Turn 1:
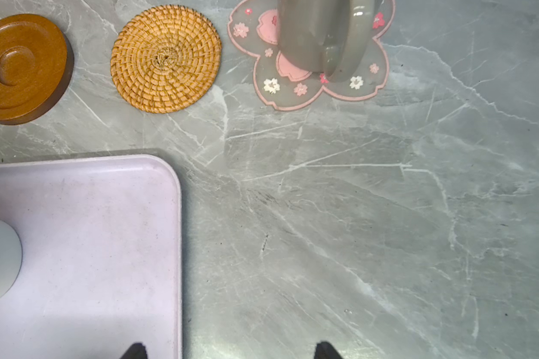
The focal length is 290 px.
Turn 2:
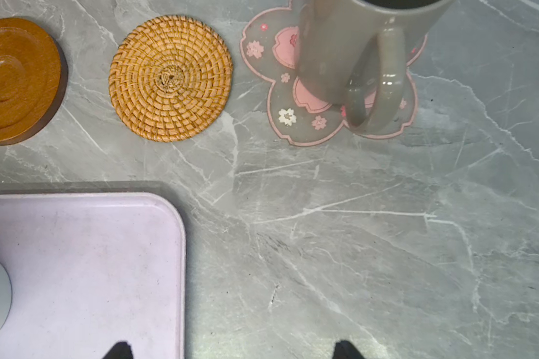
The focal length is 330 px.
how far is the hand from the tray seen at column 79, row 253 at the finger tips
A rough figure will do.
21 cm.
